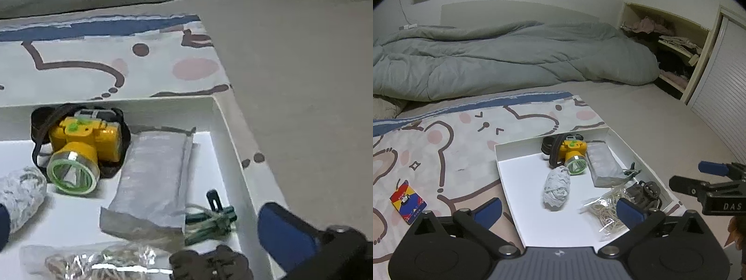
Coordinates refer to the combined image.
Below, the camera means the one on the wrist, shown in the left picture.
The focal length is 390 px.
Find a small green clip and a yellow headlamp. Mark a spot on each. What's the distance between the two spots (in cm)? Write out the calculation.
Small green clip: pixel (211, 221), depth ~ 32.6 cm
Yellow headlamp: pixel (82, 141), depth ~ 38.2 cm
Gap across the image ~ 13.6 cm
Depth gap = 38.2 - 32.6 = 5.6 cm
Straight-line distance = sqrt(gap across the image**2 + depth gap**2) = sqrt(13.6**2 + 5.6**2) = 14.7 cm
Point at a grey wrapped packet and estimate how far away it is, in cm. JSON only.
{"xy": [155, 186], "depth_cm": 35.9}
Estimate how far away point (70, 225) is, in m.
0.353
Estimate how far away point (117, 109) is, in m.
0.417
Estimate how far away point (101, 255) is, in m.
0.303
